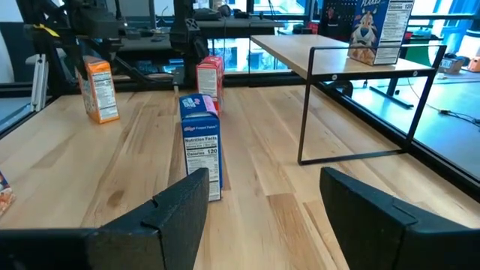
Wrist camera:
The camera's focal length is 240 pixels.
1. What planar move lines the claw up with the orange cereal box near (7, 197), no forward motion (mm)? Format: JSON Count right and up as positive.
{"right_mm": -308, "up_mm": -124}
2. Is the fingertip distance to the blue cereal box near (382, 15) shorter than 790 millimeters? Format: JSON
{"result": true}
3. What advance is still needed to bring the fingertips level with the orange cereal box near (7, 197) (mm)? Format: JSON
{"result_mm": 159}
